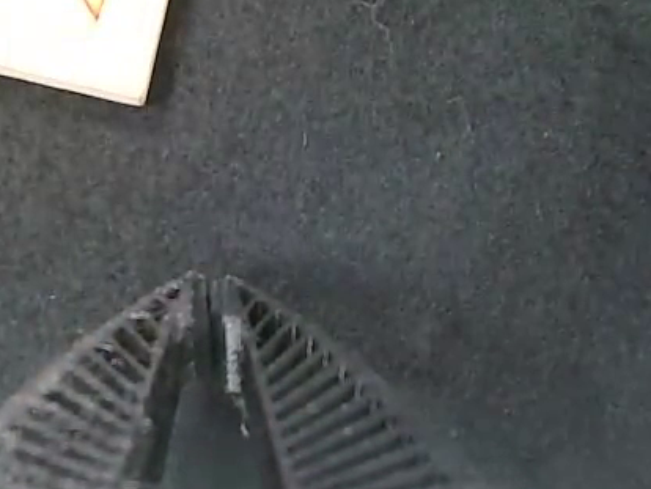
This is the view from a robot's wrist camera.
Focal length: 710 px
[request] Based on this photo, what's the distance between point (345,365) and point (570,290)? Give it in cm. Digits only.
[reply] 7.0
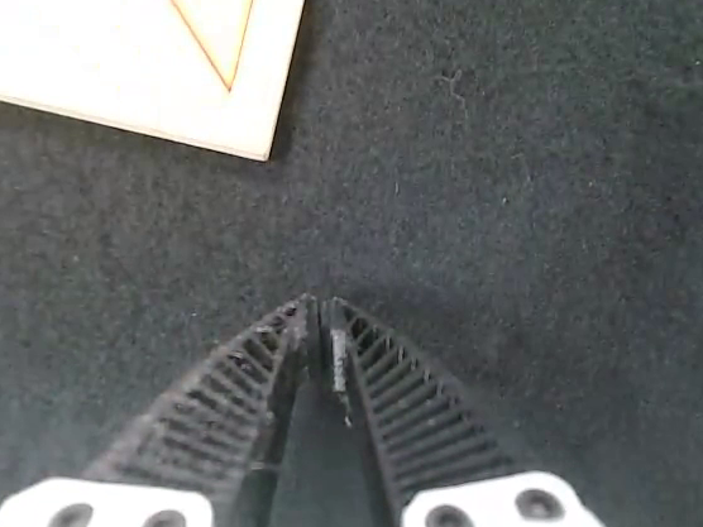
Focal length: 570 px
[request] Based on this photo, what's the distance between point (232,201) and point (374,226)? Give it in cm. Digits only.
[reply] 3.7
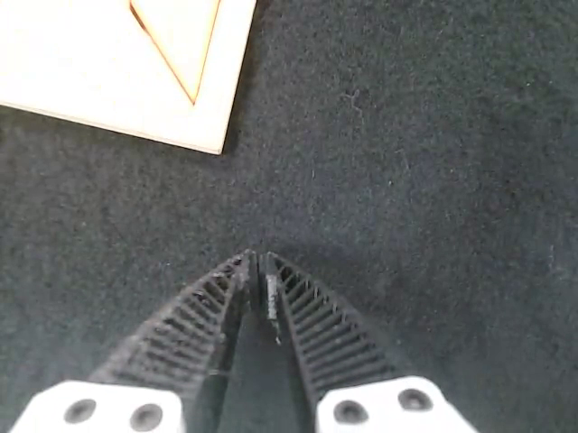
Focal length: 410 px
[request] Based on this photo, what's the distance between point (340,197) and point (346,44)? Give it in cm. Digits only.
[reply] 5.6
